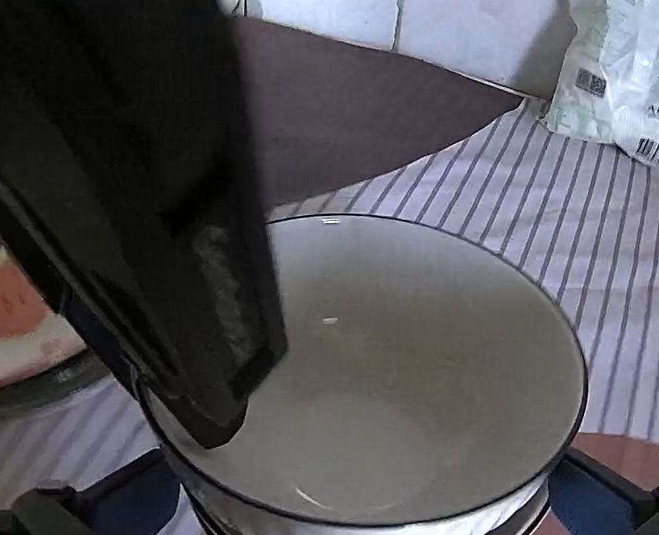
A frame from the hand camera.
The bowl at (396,359) — depth? Around 6.2 inches.
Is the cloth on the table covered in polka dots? No, it has stripes
Is the spot at (622,45) at less than 30 inches from the camera? Yes.
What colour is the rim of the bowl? Dark, nearly black
What depth does the camera see the surface at (546,38) at? Around 15.7 inches.
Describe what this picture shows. A pale bowl with a dark rim sits on a striped cloth between the gripper's jaws, with a large black object over its left side and plastic packaging in the back right corner.
